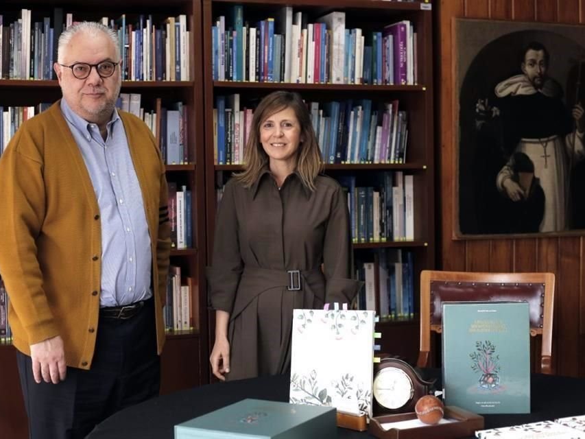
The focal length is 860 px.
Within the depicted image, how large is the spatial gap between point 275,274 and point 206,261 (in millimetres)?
935

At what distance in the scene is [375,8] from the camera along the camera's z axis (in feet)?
13.1

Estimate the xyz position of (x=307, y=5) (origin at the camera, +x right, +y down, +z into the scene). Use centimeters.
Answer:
(7, -96, 389)

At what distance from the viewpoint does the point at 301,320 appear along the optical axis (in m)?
2.07

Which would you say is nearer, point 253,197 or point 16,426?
point 253,197

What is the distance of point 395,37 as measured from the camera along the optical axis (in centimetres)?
409

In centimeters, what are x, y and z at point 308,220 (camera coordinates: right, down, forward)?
(6, 0, 288)

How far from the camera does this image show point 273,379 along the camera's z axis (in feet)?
7.81

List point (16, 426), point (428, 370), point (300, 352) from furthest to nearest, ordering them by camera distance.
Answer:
point (16, 426)
point (428, 370)
point (300, 352)

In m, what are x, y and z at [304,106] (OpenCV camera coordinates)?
(0.04, -0.39, 2.99)

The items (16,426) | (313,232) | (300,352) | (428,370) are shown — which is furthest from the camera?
(16,426)

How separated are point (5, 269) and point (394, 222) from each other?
7.18 feet

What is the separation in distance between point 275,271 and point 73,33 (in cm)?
100

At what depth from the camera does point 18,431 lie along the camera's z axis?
3538 mm

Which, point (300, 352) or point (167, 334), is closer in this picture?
point (300, 352)

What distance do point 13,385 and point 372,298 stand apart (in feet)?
5.48

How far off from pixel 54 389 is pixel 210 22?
1844mm

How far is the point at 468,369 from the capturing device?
6.87 feet

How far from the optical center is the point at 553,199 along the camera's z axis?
4250 mm

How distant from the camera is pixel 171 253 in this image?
3.71 m

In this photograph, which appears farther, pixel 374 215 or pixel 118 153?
pixel 374 215

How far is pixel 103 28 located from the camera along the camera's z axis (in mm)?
2627

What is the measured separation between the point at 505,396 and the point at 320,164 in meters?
1.15
